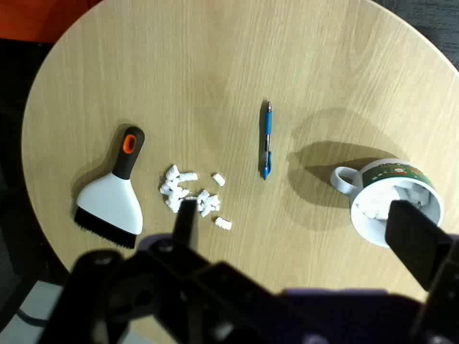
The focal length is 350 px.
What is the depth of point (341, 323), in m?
0.09
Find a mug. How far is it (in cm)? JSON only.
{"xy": [399, 173], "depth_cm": 48.7}
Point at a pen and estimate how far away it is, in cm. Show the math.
Location: (267, 132)
Edge pixels: (266, 177), (267, 102)
Span in pixels = sqrt((267 - 266)^2 + (177 - 102)^2) = 75 px
True span ≈ 13.0 cm
Distance from the camera = focal length * true span / span in pixels = 350 * 13.0 / 75 = 60.7 cm
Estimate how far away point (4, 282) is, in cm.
147.1
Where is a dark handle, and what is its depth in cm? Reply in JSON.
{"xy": [128, 154], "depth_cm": 62.2}
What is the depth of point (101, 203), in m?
0.69
